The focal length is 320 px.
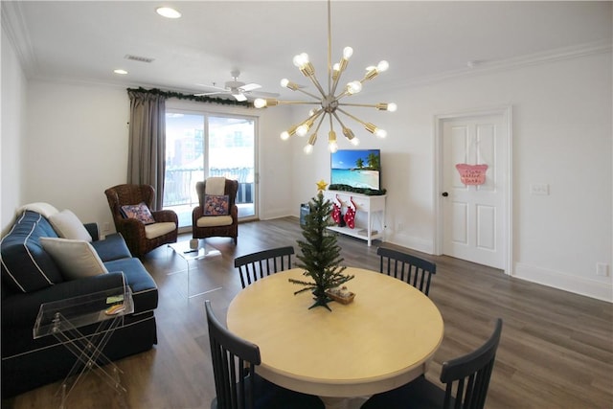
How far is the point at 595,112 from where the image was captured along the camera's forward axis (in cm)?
334

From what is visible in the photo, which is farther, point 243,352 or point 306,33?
point 306,33

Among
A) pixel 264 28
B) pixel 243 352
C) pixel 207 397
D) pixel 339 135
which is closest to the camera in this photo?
pixel 243 352

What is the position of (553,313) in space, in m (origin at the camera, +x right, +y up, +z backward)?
(2.36, -1.04, -3.09)

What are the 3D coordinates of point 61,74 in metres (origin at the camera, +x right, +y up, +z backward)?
(-3.53, 1.88, -4.66)

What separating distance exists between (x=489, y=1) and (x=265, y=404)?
10.2ft

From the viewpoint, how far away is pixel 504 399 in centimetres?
201

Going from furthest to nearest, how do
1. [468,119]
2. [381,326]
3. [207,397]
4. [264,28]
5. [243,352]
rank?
1. [468,119]
2. [264,28]
3. [207,397]
4. [381,326]
5. [243,352]

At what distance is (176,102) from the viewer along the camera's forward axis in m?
5.91

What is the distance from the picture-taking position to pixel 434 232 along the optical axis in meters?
4.91

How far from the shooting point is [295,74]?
14.9 feet

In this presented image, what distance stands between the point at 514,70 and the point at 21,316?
521cm

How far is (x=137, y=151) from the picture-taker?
17.8 feet

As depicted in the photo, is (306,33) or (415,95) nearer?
(306,33)

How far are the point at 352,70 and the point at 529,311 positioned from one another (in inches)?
133

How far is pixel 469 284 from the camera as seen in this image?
12.3 feet

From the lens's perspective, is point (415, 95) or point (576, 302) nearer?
point (576, 302)

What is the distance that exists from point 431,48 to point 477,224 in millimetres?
2426

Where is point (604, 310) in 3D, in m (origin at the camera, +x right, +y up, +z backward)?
(2.90, -1.03, -3.14)

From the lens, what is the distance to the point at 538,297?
3443 mm

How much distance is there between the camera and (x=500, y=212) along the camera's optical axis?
167 inches

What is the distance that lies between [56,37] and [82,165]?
237cm

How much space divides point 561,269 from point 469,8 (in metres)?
3.02
